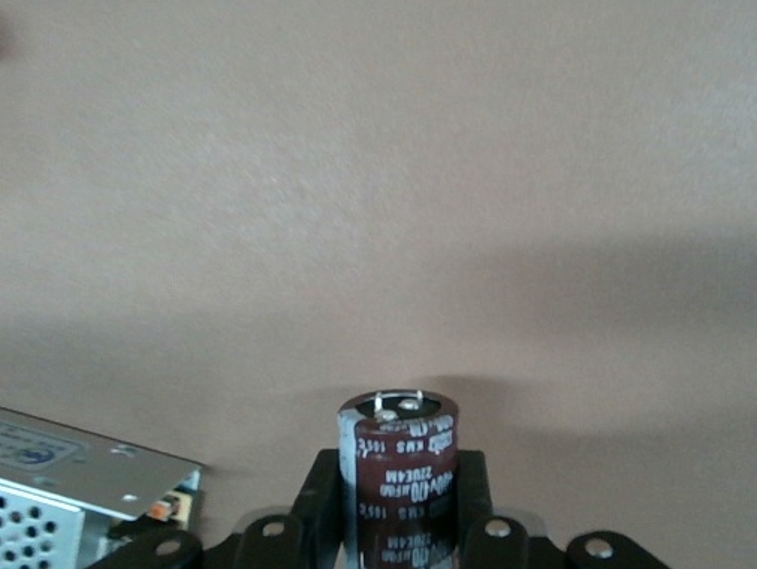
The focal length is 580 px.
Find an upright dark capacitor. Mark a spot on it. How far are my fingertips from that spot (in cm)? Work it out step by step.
Where the fingertips would meet: at (399, 504), depth ≈ 16.4 cm
Upright dark capacitor: at (398, 488), depth ≈ 13.2 cm
Ahead = object depth - fingertip depth = 13.2 - 16.4 = -3.2 cm
Right of the fingertips ≈ 0.2 cm
Down from the fingertips ≈ -1.6 cm
Total distance = √(ahead² + right² + down²) = √((-3.2)² + 0.2² + (-1.6)²) = 3.6 cm
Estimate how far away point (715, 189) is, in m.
0.176
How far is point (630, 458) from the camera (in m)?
0.186
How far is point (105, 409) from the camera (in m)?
0.200
